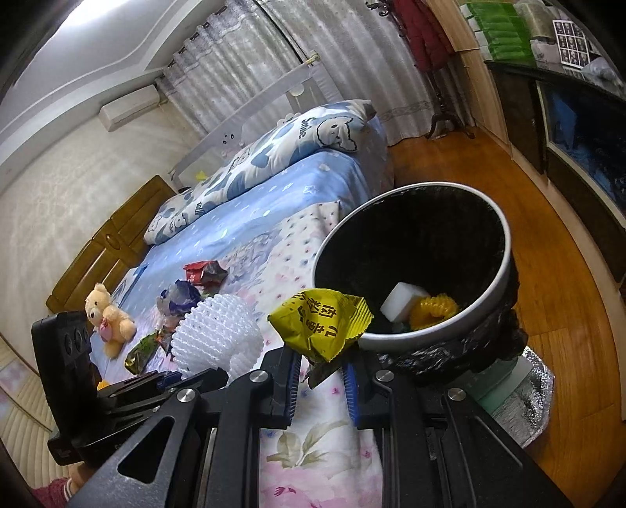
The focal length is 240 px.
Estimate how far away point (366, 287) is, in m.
0.307
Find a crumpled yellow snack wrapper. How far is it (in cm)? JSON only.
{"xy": [321, 324], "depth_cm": 10.4}
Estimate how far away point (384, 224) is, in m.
0.300
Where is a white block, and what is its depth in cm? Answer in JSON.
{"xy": [403, 299], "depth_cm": 29.8}
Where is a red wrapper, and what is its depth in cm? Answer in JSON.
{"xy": [205, 272], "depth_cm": 40.5}
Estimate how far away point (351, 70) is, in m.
1.561
